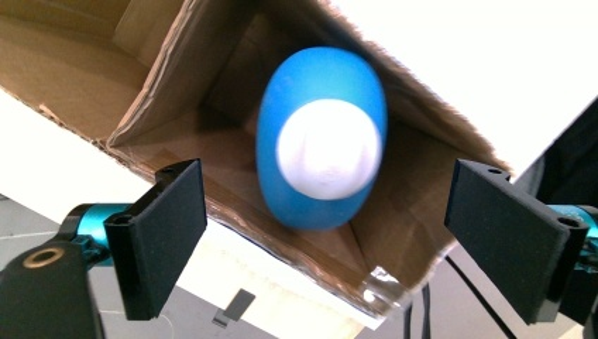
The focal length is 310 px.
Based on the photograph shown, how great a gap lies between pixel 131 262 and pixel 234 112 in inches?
8.99

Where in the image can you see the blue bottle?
(320,137)

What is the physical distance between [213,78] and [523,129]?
29.2 cm

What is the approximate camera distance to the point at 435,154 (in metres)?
0.183

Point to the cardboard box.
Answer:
[175, 85]

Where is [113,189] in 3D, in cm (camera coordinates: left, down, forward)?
(19.3, 2.1, 31.7)

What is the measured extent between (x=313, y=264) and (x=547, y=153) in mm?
429

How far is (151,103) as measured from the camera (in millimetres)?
124

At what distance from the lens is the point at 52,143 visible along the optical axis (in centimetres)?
29.9

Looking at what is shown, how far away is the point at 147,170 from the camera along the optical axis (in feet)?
0.420

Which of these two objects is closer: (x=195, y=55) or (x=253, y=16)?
(x=195, y=55)

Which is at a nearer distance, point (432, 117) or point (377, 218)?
point (432, 117)

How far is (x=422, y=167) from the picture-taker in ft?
0.629

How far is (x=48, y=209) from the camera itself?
324 mm

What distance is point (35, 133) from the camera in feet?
0.969

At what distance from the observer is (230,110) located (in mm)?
279

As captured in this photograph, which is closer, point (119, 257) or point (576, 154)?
point (119, 257)

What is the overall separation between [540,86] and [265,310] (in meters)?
0.374

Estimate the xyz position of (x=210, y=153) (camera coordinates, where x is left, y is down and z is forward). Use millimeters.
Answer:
(54, -10, 189)
